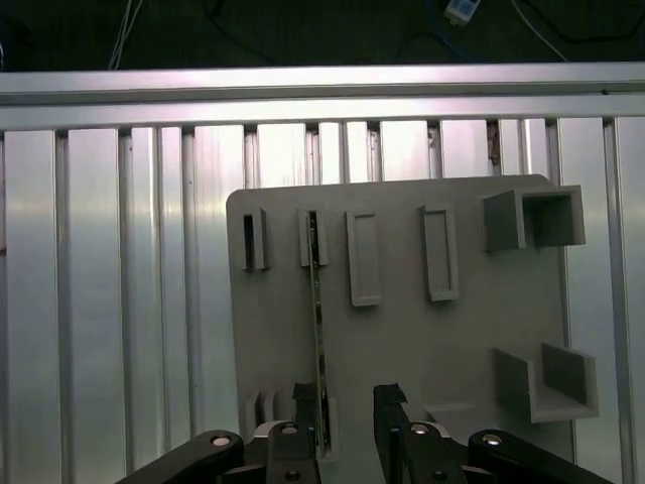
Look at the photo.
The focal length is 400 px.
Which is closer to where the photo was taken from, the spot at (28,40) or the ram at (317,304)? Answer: The ram at (317,304).
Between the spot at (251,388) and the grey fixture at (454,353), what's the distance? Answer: 12.7 cm.
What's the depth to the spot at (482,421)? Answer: 24.6 cm.
